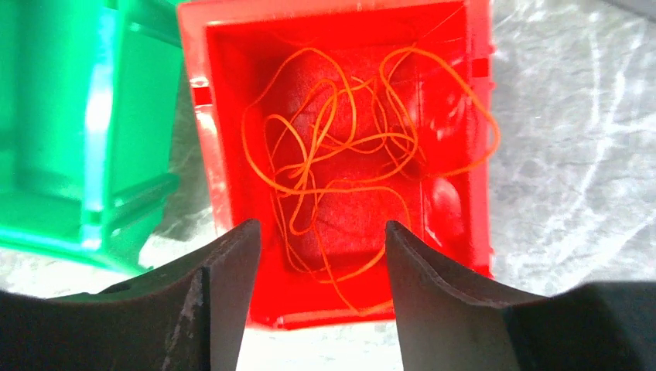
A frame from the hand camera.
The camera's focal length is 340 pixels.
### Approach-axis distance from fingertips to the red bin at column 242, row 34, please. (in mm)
Something like 57 millimeters.

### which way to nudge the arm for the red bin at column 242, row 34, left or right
Should be left.

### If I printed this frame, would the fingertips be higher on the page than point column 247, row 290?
Yes.

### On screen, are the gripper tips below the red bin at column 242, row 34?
Yes.

